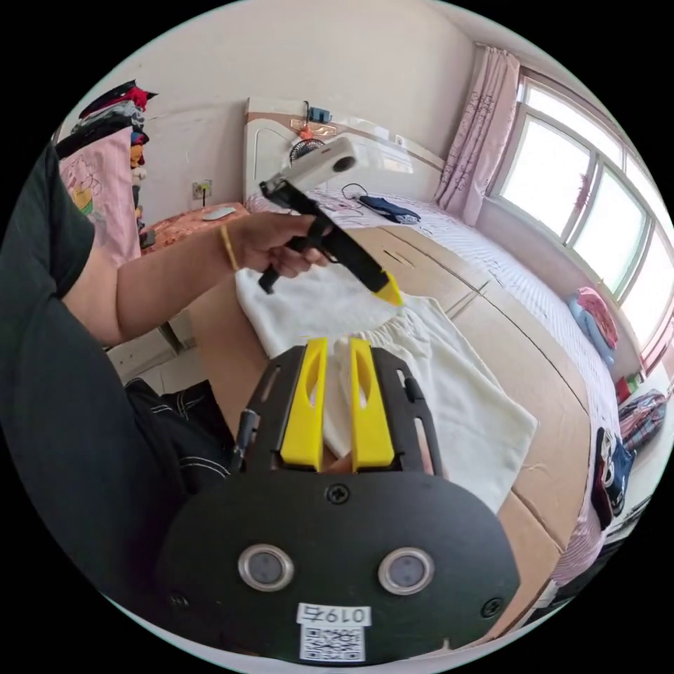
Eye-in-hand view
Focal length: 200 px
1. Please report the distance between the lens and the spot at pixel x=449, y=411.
~36.3 centimetres.
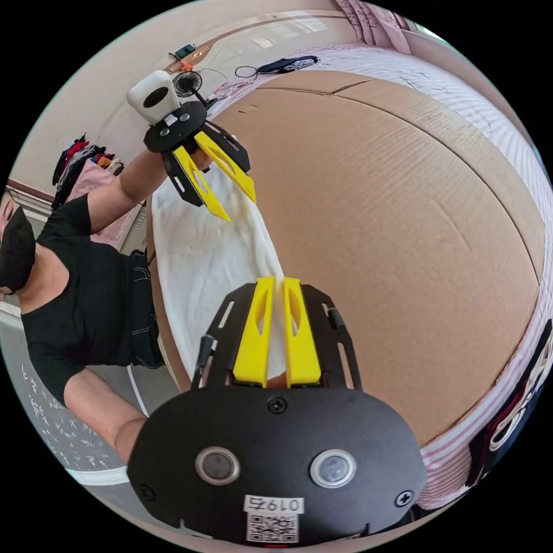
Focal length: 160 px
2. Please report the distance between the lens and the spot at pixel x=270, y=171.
~35.3 centimetres.
